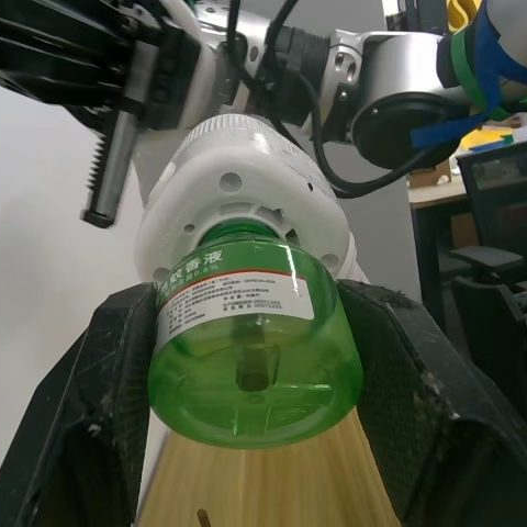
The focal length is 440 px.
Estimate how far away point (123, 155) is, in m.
0.149
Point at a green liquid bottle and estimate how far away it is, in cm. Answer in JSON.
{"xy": [257, 362], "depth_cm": 7.4}
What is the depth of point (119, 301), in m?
0.081
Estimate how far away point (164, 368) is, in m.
0.077
